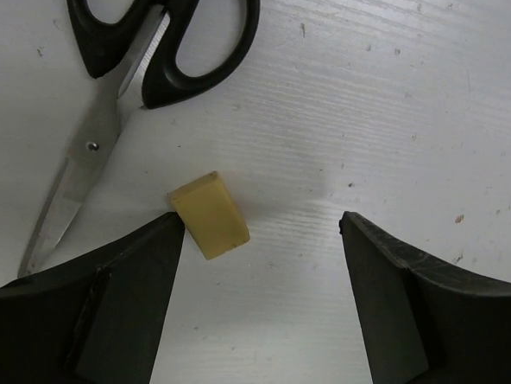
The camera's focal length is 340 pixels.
Q1. Measure how far the tiny yellow eraser block is from the gripper's fingertips. (Unit: m)
A1. 0.023 m

